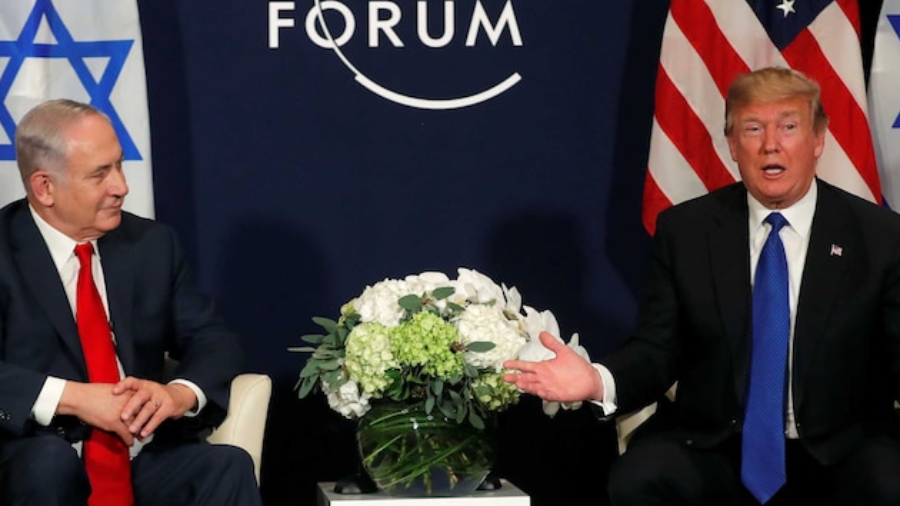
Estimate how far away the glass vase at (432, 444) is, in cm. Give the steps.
Endpoints: (358, 449), (493, 449)
Actual size ≈ 31.2 cm
Size in the image = 493 − 358 = 135 px
Focal length ≈ 3090 px
Depth = focal length × actual size / size in the image = 3090 × 31.2 / 135 = 714.1 cm
